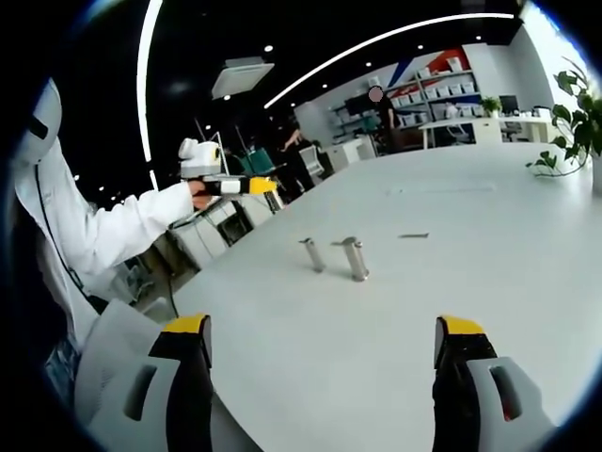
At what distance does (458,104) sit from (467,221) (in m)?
5.331

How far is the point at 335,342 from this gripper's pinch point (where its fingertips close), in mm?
101

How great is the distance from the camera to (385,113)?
3.571 m

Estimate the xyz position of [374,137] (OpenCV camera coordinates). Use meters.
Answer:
(1.401, -2.152, 4.092)

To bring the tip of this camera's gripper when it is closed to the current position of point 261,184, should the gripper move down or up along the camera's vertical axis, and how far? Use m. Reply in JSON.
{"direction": "up", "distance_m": 0.142}

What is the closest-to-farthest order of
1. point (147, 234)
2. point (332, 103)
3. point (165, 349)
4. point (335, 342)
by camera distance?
point (165, 349) → point (335, 342) → point (147, 234) → point (332, 103)

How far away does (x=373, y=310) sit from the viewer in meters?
0.220

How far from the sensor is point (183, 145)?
0.888 ft

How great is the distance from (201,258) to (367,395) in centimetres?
218.8

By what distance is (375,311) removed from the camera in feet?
0.714

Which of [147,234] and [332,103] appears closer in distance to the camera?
[147,234]

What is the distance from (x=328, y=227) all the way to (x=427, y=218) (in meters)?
0.231

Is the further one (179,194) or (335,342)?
(179,194)

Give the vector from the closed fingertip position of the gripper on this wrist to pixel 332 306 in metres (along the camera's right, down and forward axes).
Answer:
(0.021, 0.040, 0.128)

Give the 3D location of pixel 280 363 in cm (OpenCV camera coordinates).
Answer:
(-3.9, 15.7, 19.4)

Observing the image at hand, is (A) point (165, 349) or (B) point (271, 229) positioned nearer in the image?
(A) point (165, 349)

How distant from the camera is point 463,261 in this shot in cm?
21.4

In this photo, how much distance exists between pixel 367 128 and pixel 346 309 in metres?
4.414

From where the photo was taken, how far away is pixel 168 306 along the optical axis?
418 mm

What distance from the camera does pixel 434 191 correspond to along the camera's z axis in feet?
1.403

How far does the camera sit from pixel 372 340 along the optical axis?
183mm

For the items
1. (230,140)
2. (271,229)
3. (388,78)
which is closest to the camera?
(271,229)

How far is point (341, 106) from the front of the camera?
4923mm

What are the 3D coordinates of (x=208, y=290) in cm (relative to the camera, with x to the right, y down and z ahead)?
(-25.9, 14.7, 42.4)

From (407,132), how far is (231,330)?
5.691 m

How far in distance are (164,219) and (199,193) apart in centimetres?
8.4

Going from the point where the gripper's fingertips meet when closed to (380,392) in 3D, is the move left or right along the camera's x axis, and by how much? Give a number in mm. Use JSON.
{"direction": "right", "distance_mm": 55}
